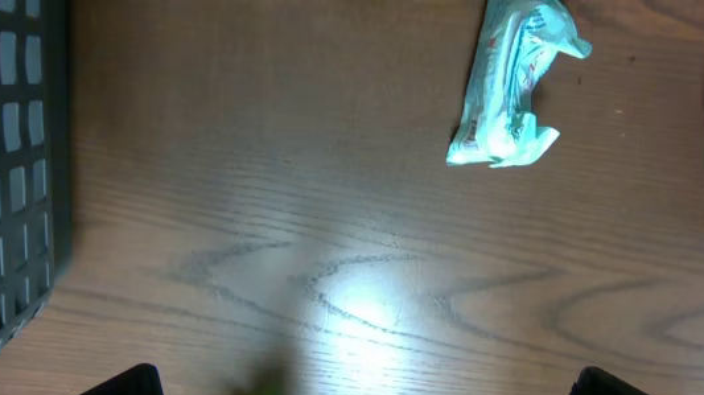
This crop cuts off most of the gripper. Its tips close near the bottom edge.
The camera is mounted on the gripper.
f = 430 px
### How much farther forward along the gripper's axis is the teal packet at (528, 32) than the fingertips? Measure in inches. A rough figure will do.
8

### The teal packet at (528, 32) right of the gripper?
Yep.

